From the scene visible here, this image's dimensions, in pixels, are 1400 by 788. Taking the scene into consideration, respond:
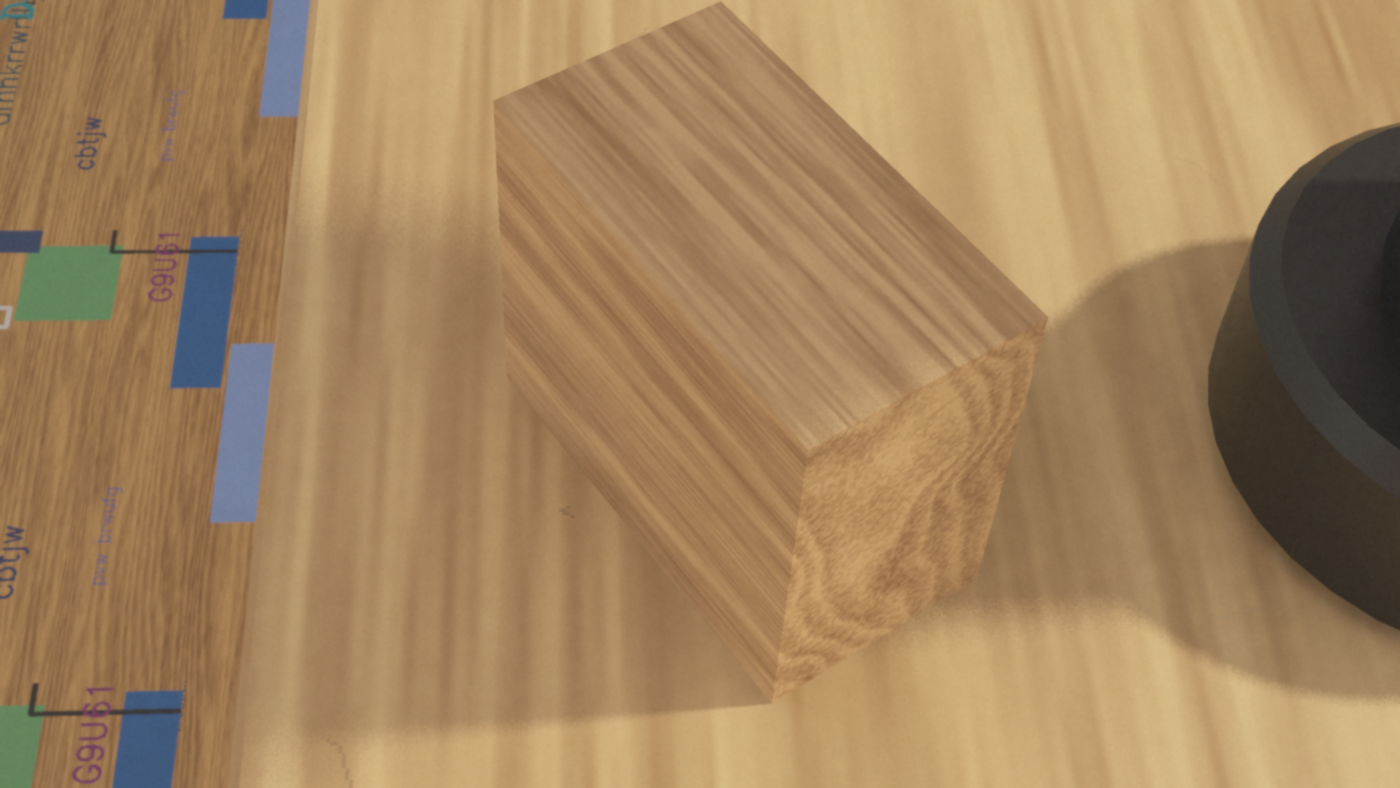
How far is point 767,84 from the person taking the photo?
29.3 centimetres

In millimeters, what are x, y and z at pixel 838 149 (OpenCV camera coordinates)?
(19, -34, 285)

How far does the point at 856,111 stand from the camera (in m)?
0.38

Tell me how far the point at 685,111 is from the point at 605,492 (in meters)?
0.07

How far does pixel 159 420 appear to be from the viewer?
1088 millimetres

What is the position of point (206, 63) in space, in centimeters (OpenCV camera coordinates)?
(-30.7, -20.6, 126.2)

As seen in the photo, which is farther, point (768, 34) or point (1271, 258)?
point (768, 34)

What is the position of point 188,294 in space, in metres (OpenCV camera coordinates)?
(-0.289, -0.056, 1.144)

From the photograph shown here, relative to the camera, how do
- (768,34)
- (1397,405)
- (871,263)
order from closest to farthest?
1. (871,263)
2. (1397,405)
3. (768,34)

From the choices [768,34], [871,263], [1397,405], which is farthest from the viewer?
[768,34]

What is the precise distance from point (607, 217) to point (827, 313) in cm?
3.3

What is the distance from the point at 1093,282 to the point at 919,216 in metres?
0.09

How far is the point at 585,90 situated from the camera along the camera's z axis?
29.0cm

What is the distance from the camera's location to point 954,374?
0.860 feet

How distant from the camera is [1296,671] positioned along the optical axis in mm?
309

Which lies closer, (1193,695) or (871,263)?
(871,263)

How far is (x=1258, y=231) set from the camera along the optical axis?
0.32m

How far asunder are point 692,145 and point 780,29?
117 mm

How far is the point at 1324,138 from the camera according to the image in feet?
1.25

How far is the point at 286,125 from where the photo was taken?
4.038 ft

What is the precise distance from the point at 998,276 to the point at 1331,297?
68 millimetres

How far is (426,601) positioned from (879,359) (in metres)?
0.09
